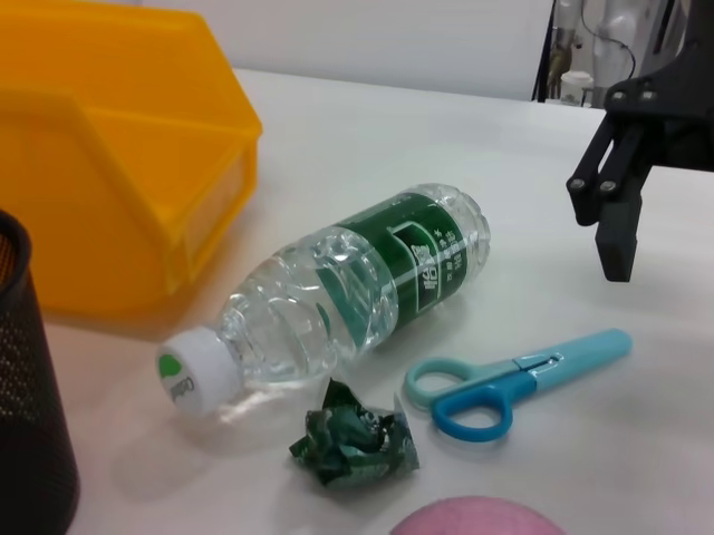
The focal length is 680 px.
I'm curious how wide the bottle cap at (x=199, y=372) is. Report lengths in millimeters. Measured across, the bottle cap at (x=199, y=372) comes to 30 mm.
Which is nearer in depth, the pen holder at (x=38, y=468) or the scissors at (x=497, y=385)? The pen holder at (x=38, y=468) and the scissors at (x=497, y=385) differ in depth, and the closer of them is the pen holder.
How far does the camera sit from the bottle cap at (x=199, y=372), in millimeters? The bottle cap at (x=199, y=372) has a depth from the camera of 249 mm.
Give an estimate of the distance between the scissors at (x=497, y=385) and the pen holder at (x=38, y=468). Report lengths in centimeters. As the crow flies, the scissors at (x=497, y=385) to the pen holder at (x=38, y=468) is 18.2 cm.
